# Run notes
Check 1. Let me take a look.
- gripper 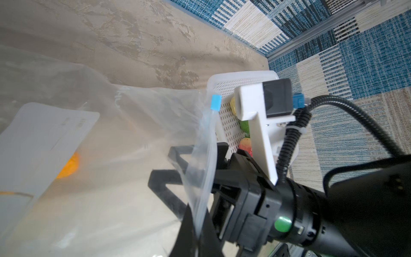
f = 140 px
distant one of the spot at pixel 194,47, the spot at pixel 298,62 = the spot at pixel 298,62
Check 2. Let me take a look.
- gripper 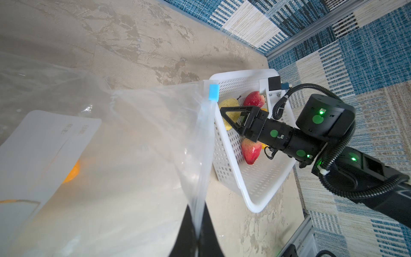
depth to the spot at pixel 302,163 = 291 millimeters
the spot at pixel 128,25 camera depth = 309 millimeters
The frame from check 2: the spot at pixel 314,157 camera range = 269 millimeters
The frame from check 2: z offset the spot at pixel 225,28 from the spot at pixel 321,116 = 325 millimeters
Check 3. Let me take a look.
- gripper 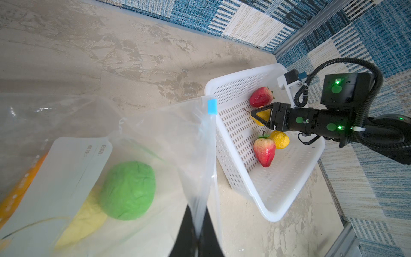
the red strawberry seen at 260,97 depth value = 447 millimeters
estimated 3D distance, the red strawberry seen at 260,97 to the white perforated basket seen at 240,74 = 161 millimeters
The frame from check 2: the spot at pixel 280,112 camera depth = 309 millimeters
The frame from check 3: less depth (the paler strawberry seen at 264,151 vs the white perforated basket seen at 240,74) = the white perforated basket
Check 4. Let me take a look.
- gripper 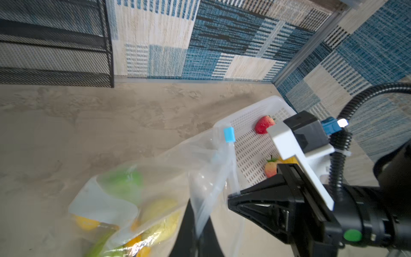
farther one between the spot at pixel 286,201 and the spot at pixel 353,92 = the spot at pixel 353,92
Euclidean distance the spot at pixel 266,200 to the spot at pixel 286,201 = 21 millimeters
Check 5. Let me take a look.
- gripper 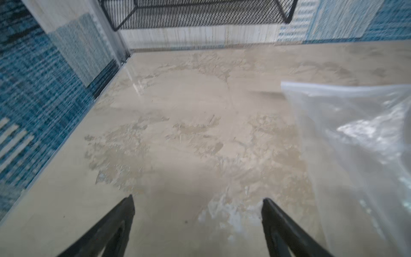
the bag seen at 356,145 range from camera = 178 millimeters
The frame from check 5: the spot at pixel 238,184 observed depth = 163 millimeters
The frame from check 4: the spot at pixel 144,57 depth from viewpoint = 472 millimeters
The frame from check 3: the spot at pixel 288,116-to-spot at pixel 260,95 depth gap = 89 millimeters
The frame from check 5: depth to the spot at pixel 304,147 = 182 millimeters
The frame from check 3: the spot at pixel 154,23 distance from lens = 397 millimeters
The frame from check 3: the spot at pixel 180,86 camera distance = 370 millimeters
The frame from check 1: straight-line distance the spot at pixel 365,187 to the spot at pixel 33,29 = 421 millimeters
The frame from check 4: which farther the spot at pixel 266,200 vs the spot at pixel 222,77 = the spot at pixel 222,77
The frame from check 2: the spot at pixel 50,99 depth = 211 millimeters
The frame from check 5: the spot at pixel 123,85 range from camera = 307 millimeters
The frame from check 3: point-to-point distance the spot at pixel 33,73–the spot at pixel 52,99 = 50 millimeters
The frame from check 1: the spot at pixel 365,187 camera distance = 104 millimeters
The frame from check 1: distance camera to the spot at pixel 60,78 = 224 millimeters
